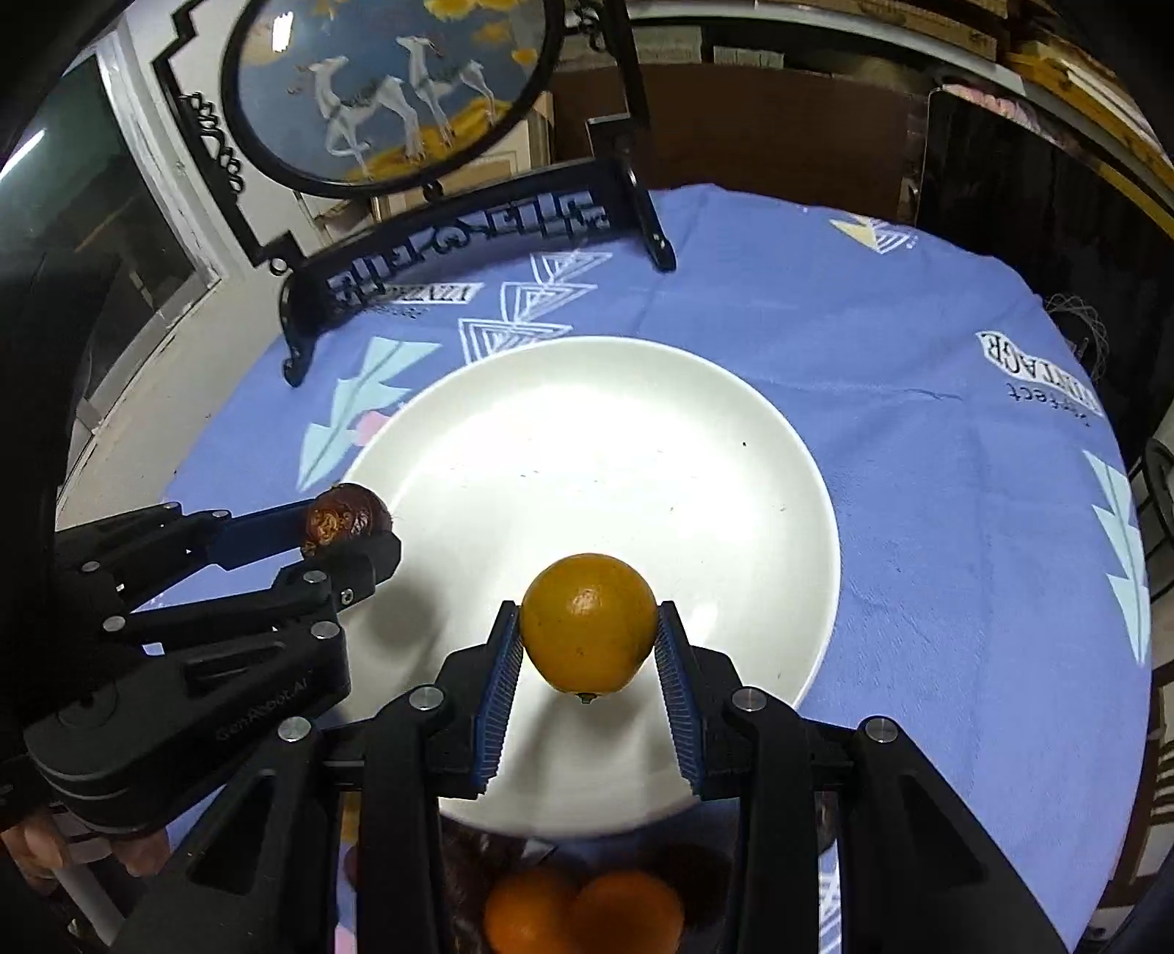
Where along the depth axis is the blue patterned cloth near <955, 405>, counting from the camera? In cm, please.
Approximately 21.9 centimetres.
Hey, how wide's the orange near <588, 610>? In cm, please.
Approximately 3.3 centimetres.
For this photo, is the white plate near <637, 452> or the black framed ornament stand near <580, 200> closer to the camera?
The white plate.
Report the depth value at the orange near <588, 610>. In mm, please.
Approximately 100 millimetres.
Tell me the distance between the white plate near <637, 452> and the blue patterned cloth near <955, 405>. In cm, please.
Approximately 21.8 centimetres.
